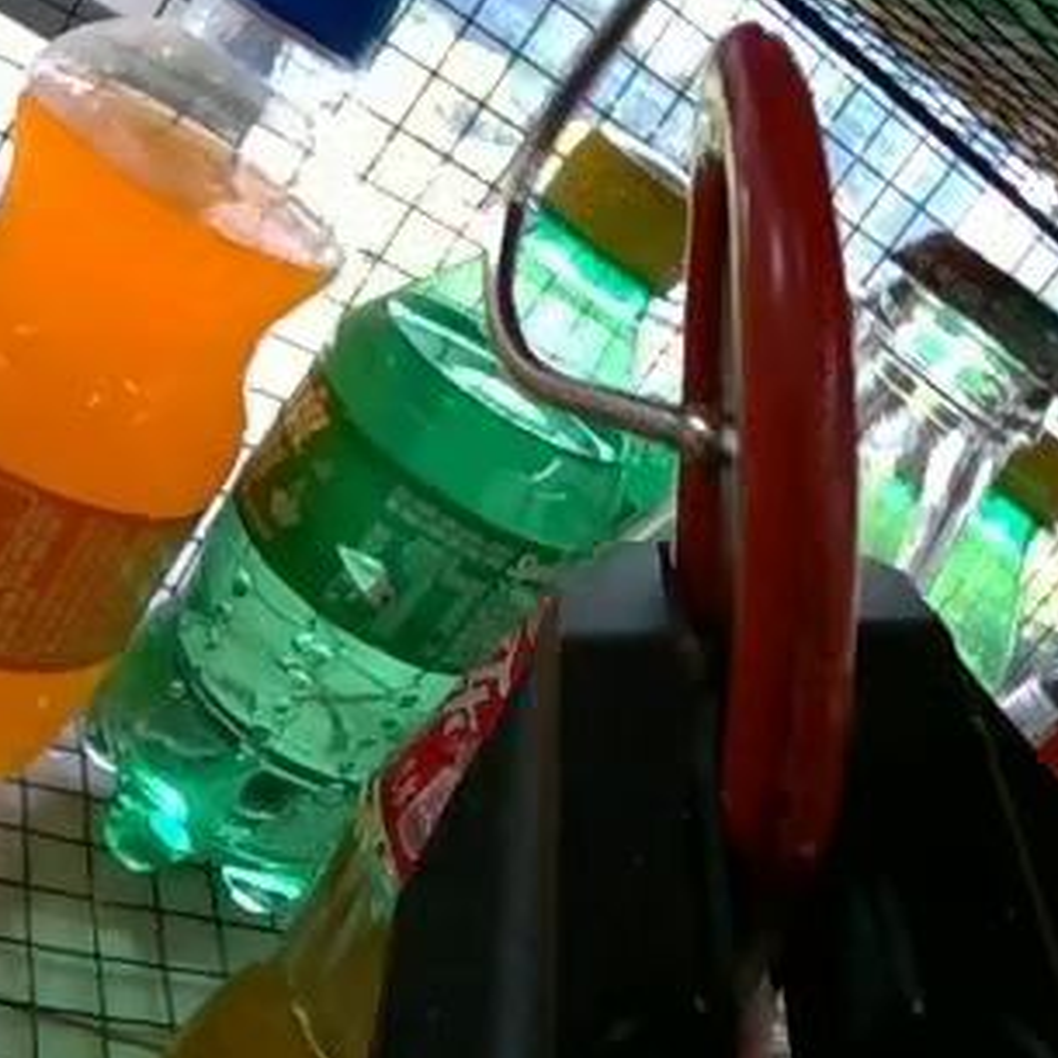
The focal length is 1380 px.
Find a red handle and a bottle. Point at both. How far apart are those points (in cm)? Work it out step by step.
Red handle: pixel (768, 522), depth ≈ 6.2 cm
Bottle: pixel (26, 449), depth ≈ 22.3 cm
Offset in the image plane ≈ 10.2 cm
Depth offset = 22.3 - 6.2 = 16.1 cm
Distance = sqrt(offset in the image plane^2 + depth offset^2) = sqrt(10.2^2 + 16.1^2) = 19.1 cm
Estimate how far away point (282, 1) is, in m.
0.23
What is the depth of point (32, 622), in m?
0.23
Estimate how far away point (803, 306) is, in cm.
6.1
